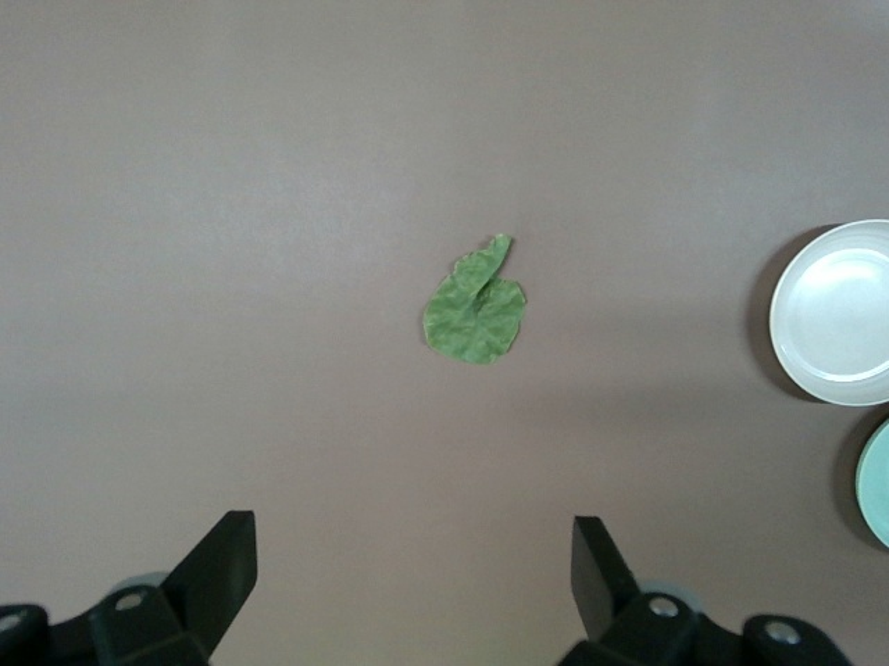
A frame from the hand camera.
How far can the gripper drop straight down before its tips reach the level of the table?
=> 45.0 cm
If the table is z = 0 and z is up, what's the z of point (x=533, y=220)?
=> 0.0 cm
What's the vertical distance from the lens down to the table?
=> 60.3 cm
